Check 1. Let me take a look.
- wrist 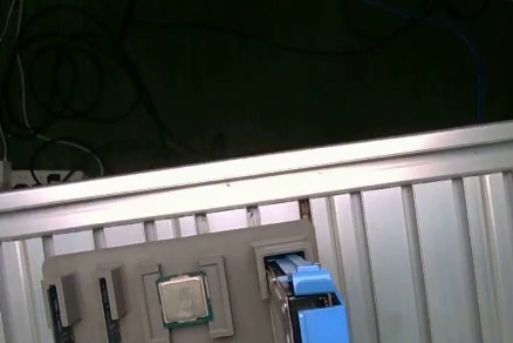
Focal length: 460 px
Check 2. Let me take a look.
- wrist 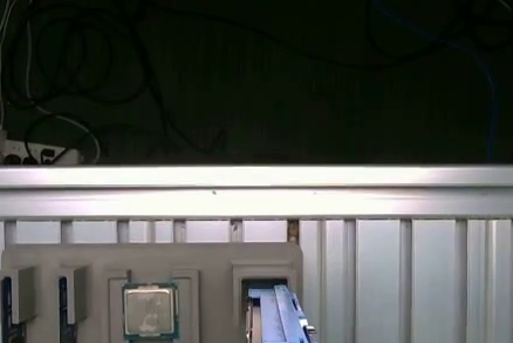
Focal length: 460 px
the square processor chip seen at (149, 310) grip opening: 35 millimetres
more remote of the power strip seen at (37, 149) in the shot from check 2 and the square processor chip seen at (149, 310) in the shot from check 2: The power strip
